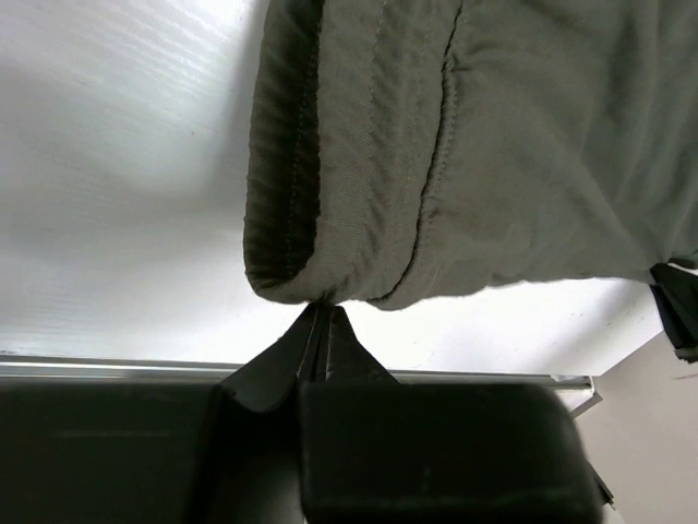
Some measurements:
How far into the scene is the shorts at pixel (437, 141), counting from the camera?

~189 mm.

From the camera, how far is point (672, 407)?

~697 mm.

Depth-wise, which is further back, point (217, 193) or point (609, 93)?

Point (609, 93).

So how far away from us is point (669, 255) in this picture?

~384 mm.

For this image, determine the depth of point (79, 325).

~192 mm.

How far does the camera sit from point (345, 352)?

~100 mm.

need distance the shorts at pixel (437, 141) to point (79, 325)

~181 mm.

